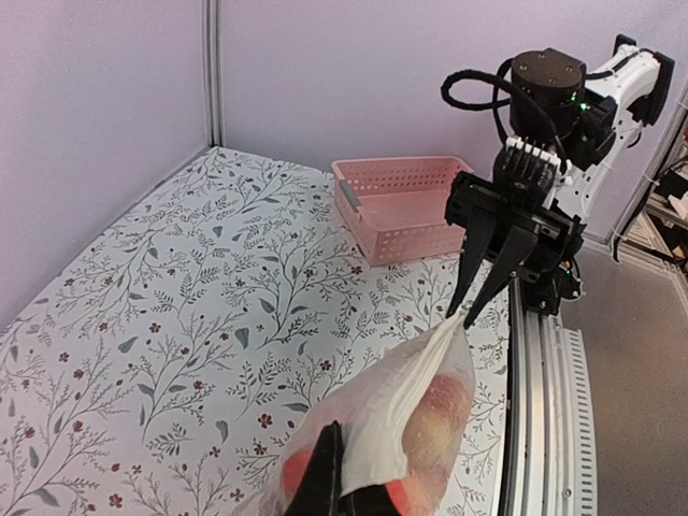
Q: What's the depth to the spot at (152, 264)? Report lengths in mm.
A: 531
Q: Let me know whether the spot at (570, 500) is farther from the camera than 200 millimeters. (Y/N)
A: Y
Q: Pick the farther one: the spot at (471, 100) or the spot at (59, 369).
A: spot at (471, 100)
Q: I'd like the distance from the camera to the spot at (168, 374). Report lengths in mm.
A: 401
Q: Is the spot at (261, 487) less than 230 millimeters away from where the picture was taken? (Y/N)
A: N
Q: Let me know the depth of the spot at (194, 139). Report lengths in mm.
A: 806
